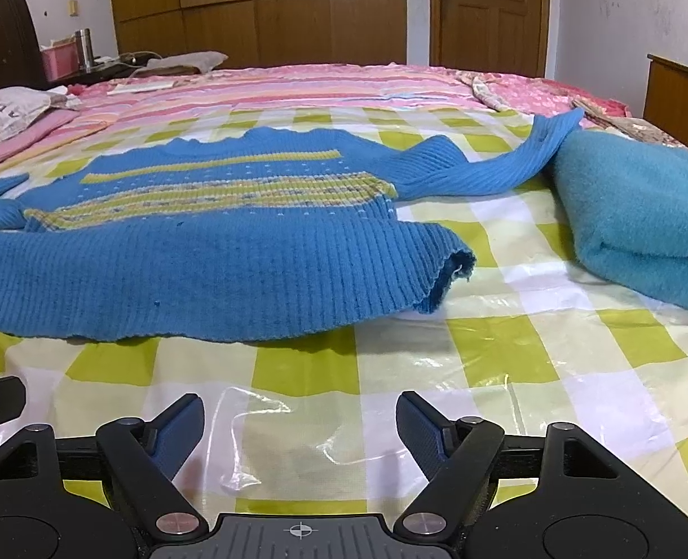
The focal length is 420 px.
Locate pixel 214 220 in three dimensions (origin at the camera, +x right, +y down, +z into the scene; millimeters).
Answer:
(-87, -40, 275)

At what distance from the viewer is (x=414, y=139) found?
0.51m

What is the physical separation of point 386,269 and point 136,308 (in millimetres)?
152

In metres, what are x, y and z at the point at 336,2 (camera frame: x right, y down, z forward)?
(-0.001, -1.543, 1.983)

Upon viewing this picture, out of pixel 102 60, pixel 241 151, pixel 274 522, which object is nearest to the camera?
pixel 274 522

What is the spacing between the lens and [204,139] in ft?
1.73

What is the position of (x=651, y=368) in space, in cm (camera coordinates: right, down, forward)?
(19.5, 5.2, 20.8)

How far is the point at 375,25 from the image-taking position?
207.9 centimetres

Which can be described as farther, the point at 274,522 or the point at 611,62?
the point at 611,62

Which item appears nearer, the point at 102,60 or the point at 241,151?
the point at 241,151

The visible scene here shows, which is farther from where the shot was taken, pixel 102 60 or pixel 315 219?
pixel 102 60

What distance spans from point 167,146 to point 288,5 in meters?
2.03

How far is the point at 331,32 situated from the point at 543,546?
2.49 metres

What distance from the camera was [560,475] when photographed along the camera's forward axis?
0.07 m

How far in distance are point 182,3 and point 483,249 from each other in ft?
7.98

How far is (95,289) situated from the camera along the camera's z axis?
0.24 meters

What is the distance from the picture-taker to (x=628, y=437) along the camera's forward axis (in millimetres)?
172

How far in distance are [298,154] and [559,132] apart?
28.7cm

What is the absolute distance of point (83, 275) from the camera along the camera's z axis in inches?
9.55

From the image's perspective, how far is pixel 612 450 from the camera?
0.17 m

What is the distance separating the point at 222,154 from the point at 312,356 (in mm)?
311

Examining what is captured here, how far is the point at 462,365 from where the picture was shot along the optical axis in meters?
0.22

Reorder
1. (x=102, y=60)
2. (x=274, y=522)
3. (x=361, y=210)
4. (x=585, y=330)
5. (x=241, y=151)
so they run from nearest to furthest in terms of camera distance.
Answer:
(x=274, y=522) < (x=585, y=330) < (x=361, y=210) < (x=241, y=151) < (x=102, y=60)
